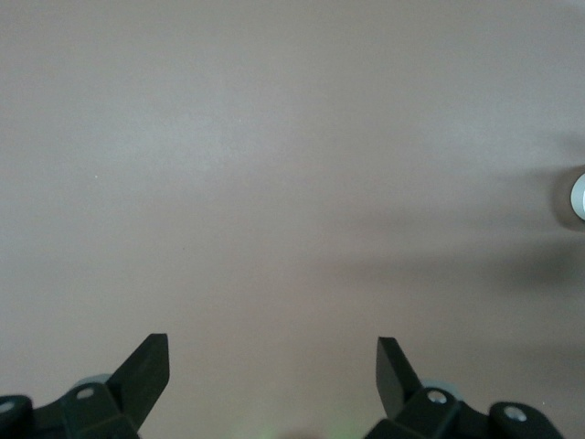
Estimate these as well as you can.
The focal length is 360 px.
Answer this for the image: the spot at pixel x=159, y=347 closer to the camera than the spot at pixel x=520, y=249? yes
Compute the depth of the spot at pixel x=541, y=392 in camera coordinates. 0.669 m
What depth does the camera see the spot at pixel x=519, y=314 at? 0.657 m
